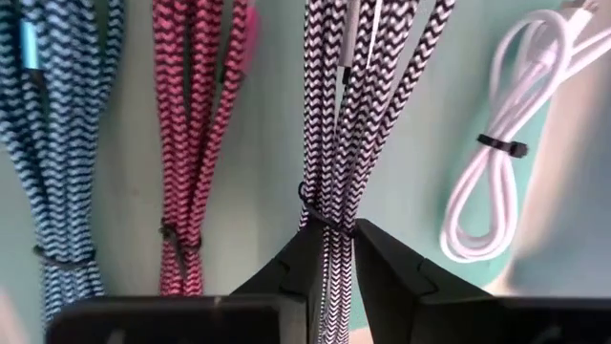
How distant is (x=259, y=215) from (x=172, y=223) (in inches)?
1.23

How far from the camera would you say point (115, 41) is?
83 mm

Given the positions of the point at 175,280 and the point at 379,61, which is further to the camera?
the point at 175,280

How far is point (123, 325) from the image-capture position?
36 millimetres

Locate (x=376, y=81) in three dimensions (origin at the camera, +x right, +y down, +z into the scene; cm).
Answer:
(1.8, -2.5, 8.2)

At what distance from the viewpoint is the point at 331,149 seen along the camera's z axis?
0.304 feet

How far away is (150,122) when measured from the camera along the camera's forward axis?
0.309 ft

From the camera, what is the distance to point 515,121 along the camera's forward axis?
0.413 ft

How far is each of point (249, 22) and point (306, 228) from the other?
0.205ft

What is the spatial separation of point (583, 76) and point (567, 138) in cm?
3.2

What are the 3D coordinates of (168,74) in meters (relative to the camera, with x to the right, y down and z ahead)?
(-0.038, -0.027, 0.083)

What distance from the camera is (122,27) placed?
83mm

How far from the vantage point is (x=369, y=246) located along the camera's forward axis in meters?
0.085

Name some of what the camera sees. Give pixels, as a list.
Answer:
- black-and-white braided cable (368,105)

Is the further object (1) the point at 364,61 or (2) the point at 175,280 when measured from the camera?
(2) the point at 175,280

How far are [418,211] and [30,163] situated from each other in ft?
0.480

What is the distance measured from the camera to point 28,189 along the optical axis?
3.40 inches

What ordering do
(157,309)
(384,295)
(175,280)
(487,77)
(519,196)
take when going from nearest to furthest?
1. (157,309)
2. (384,295)
3. (175,280)
4. (487,77)
5. (519,196)
